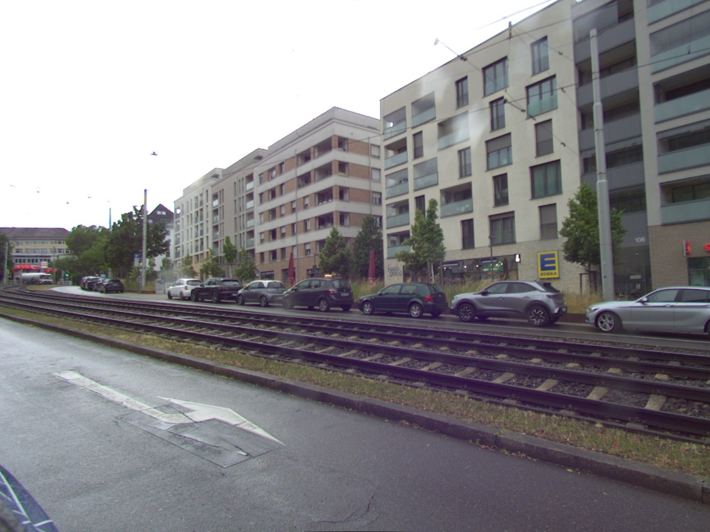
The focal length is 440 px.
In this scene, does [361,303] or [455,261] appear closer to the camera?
[361,303]

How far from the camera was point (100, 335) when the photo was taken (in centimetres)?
1040

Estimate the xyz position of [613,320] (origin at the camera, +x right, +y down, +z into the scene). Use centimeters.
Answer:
(777, 160, 1326)

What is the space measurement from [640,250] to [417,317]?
799 inches

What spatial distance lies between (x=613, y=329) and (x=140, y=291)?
4254 centimetres

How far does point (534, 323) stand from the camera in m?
14.9

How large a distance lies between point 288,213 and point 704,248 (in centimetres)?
4540

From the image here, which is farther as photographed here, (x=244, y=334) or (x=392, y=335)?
(x=244, y=334)

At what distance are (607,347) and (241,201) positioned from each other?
67.7m

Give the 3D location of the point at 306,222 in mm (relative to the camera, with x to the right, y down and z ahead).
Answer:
(-6040, -5274, 55620)

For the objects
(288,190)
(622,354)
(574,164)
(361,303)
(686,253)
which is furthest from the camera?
(288,190)

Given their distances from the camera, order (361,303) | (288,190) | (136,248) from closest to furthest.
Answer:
1. (361,303)
2. (136,248)
3. (288,190)

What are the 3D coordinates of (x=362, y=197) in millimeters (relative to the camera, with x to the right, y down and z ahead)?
(950, -7899, 52890)

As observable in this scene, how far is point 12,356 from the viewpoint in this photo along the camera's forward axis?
27.2ft

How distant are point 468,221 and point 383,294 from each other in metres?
19.3

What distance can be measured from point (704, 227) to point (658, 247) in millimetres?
2330

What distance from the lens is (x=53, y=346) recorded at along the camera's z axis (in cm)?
950

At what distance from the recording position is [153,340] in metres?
9.50

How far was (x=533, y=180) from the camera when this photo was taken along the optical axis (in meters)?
31.4

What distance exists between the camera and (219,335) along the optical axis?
11857 millimetres

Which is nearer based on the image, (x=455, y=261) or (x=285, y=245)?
(x=455, y=261)

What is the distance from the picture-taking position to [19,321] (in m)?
14.2

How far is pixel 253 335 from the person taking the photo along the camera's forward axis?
1160 cm
